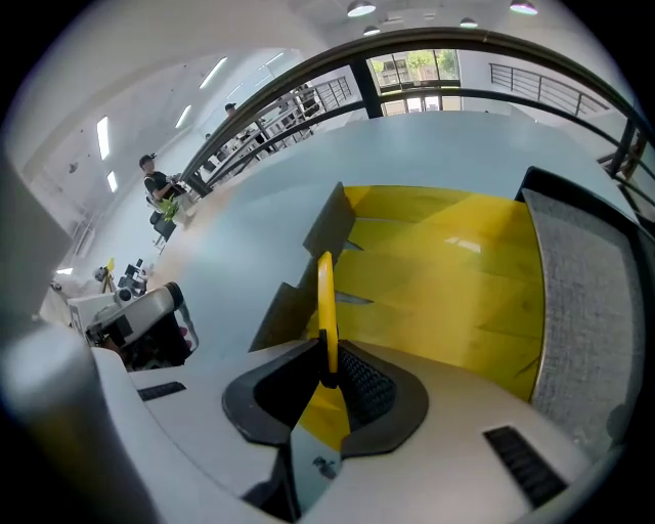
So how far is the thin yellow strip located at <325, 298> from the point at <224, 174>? approx. 146.2 cm
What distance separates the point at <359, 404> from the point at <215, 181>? approx. 165.0 cm
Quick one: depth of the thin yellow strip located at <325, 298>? approx. 11.0 cm
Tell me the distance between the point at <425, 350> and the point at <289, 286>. approx. 12.8 cm
